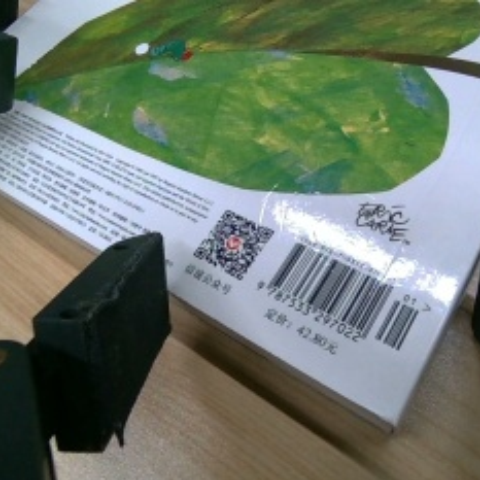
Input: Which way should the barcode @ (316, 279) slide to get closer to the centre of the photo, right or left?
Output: Left
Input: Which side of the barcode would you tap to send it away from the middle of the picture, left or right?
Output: Left
